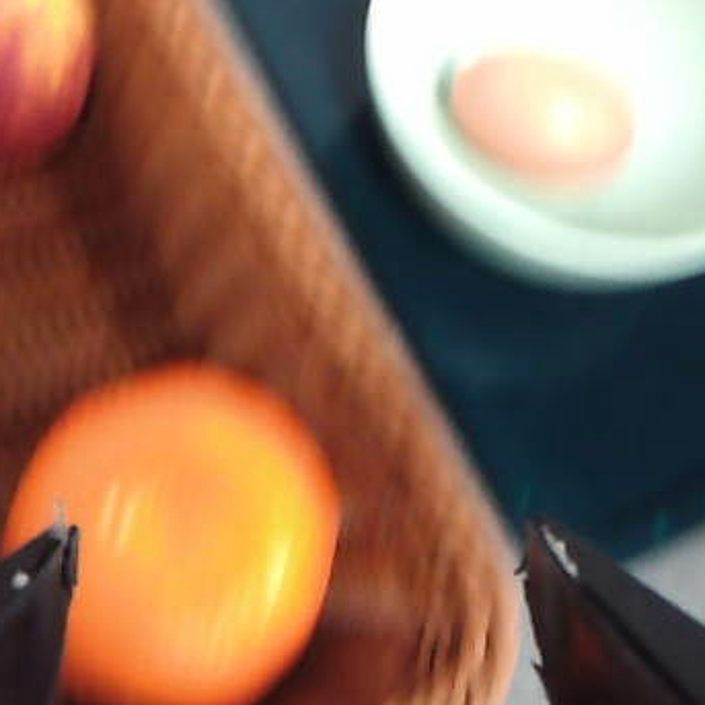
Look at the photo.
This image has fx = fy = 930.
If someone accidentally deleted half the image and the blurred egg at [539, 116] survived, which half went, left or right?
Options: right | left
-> left
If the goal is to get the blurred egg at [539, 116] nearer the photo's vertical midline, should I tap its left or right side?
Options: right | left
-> right
